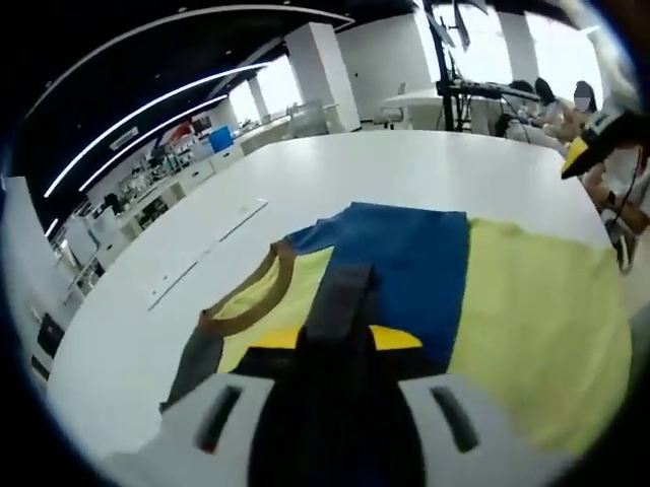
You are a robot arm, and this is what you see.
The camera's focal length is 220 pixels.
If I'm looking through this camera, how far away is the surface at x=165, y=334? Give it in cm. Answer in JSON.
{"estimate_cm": 18.9}
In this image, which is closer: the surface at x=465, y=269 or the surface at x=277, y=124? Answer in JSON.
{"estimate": "surface at x=465, y=269"}
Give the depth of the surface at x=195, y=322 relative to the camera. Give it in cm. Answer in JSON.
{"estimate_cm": 19.7}
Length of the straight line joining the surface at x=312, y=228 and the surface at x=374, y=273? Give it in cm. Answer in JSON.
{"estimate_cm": 11.6}
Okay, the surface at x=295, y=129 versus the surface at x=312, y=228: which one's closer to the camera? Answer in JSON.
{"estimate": "surface at x=312, y=228"}
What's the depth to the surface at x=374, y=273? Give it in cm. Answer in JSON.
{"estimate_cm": 18.4}
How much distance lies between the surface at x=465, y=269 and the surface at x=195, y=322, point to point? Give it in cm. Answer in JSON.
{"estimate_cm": 28.5}
